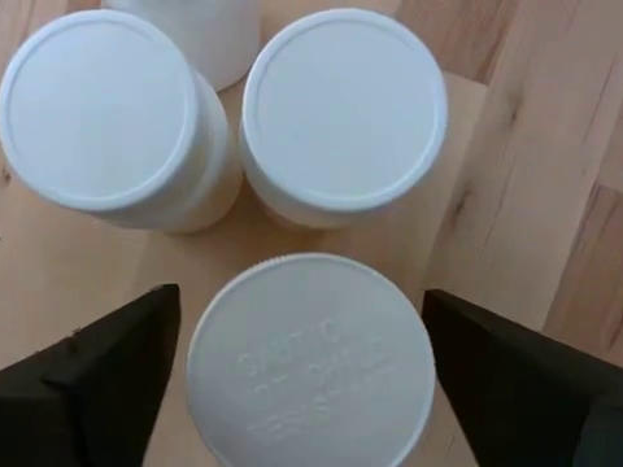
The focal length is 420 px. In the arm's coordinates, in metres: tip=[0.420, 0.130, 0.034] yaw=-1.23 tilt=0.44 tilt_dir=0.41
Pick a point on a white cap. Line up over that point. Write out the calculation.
White cap: pixel (312, 361)
Going straight down, the gripper lands at: (309, 310)
Gap right in the picture ≈ -0.002 m
Gap up in the picture ≈ -0.006 m
Picture right, in the arm's axes = (cos(yaw), sin(yaw)) = (cos(-1.23), sin(-1.23)) = (0.334, -0.942)
Picture up, in the arm's axes = (-sin(yaw), cos(yaw)) = (0.942, 0.334)
Move = gap right × picture right + gap up × picture up = -0.002 × (0.334, -0.942) + (-0.006) × (0.942, 0.334) = (-0.006, 0.000) m
Target = tip + move = (0.420, 0.130) + (-0.006, 0.000) = (0.414, 0.130) m
Length of the move = √((-0.006)² + 0.000²) = 0.006 m
Lined up before moving (within 0.02 m)? 0.006 < 0.02, so yes
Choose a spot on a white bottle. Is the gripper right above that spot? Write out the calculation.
White bottle: pixel (118, 148)
Going straight down, the gripper lands at: (309, 310)
Gap right in the picture ≈ -0.034 m
Gap up in the picture ≈ 0.030 m
Picture right, in the arm's axes = (cos(yaw), sin(yaw)) = (cos(-1.23), sin(-1.23)) = (0.334, -0.942)
Picture up, in the arm's axes = (-sin(yaw), cos(yaw)) = (0.942, 0.334)
Move = gap right × picture right + gap up × picture up = -0.034 × (0.334, -0.942) + 0.030 × (0.942, 0.334) = (0.017, 0.042) m
Target = tip + move = (0.420, 0.130) + (0.017, 0.042) = (0.437, 0.172) m
Length of the move = √(0.017² + 0.042²) = 0.045 m
Lined up (within 0.02 m)? 0.045 ≥ 0.02, so no
